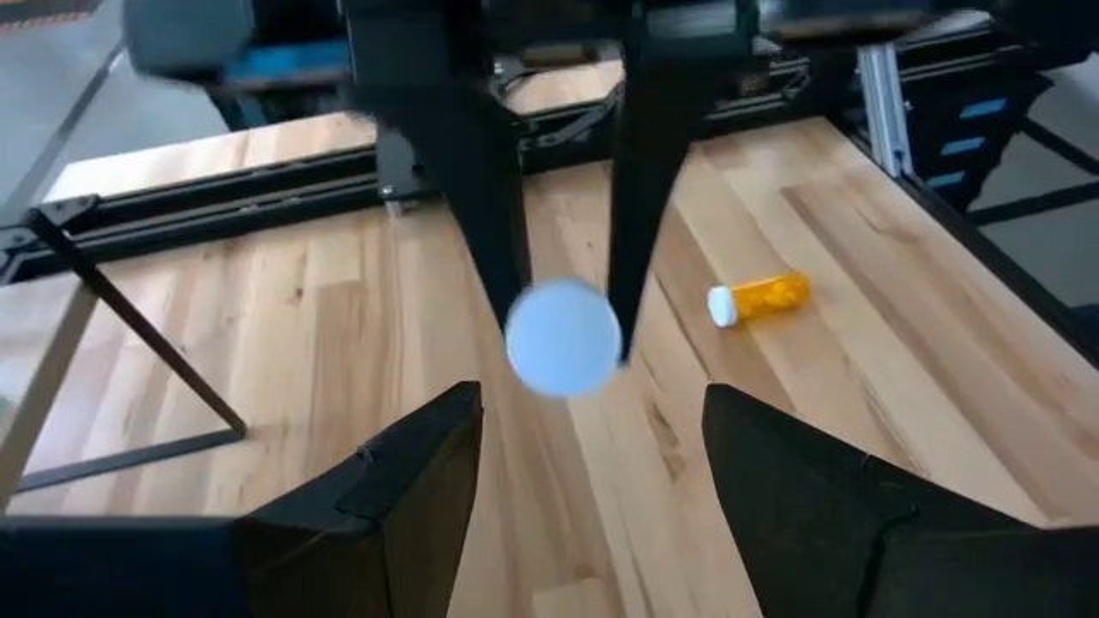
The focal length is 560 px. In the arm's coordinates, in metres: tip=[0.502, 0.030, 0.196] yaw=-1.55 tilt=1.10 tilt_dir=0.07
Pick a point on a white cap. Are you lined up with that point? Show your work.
White cap: pixel (562, 337)
Going straight down, the gripper lands: below the image
Offset right in the image ≈ -0.008 m
Offset up in the image ≈ 0.017 m
Image right, in the arm's axes = (cos(yaw), sin(yaw)) = (cos(-1.55), sin(-1.55)) = (0.021, -1.000)
Image up, in the arm's axes = (-sin(yaw), cos(yaw)) = (1.000, 0.021)
Move = offset right × image right + offset up × image up = -0.008 × (0.021, -1.000) + 0.017 × (1.000, 0.021) = (0.017, 0.008) m
Target = tip + move = (0.502, 0.030) + (0.017, 0.008) = (0.519, 0.038) m
Distance to move = √(0.017² + 0.008²) = 0.019 m
Lined up (within 0.02 m)? 0.019 < 0.02, so yes
